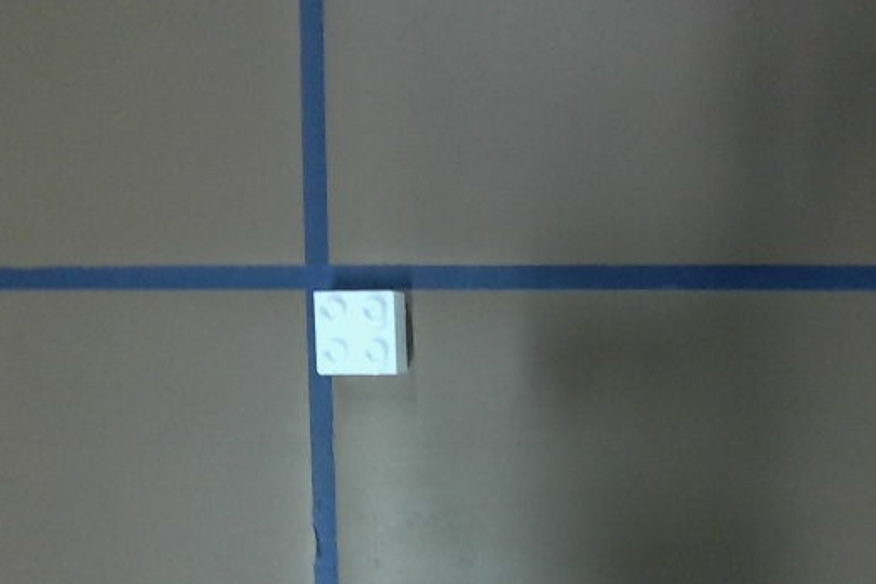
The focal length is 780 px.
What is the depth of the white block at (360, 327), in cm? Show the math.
Actual size ~ 3.2 cm
Edge pixels: (360, 292), (360, 374)
Apparent size = 374 - 292 = 82 px
Distance from the camera = focal length * actual size / apparent size = 780 * 3.2 / 82 = 30.4 cm
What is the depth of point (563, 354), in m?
0.32
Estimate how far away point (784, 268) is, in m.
0.31
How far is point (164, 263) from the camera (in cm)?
32.4
